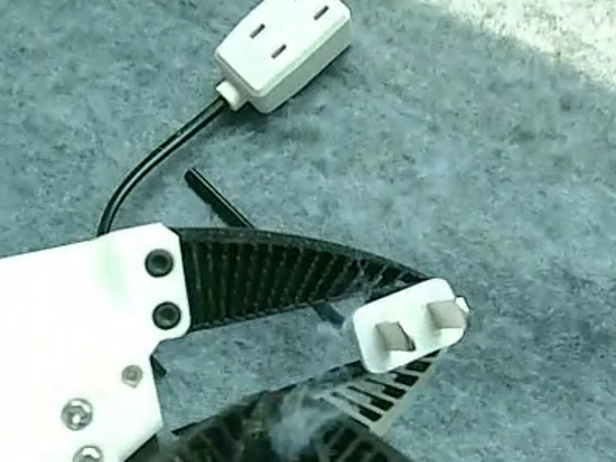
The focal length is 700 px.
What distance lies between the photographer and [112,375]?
13.3cm

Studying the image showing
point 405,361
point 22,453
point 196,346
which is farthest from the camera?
point 196,346

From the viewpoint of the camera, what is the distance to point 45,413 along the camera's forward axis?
0.128 meters

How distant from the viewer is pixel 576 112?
285 mm

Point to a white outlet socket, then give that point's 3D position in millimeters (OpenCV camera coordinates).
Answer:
(285, 41), at (-8, -71, 271)

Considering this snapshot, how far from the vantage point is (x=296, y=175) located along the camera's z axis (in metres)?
0.282

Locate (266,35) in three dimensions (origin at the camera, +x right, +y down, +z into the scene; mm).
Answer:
(-15, -74, 272)

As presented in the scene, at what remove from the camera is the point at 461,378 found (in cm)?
26.6

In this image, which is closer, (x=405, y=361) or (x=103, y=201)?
(x=405, y=361)

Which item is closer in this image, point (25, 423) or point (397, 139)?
point (25, 423)

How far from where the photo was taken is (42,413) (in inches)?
5.03

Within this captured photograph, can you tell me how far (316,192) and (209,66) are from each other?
0.224 ft

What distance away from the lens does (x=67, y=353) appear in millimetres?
133

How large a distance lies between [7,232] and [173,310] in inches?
6.50

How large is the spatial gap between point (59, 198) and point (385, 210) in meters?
0.128

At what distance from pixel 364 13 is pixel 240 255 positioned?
0.176 metres

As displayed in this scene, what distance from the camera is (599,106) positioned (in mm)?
285

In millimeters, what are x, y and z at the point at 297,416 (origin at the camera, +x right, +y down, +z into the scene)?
(-2, 30, 113)
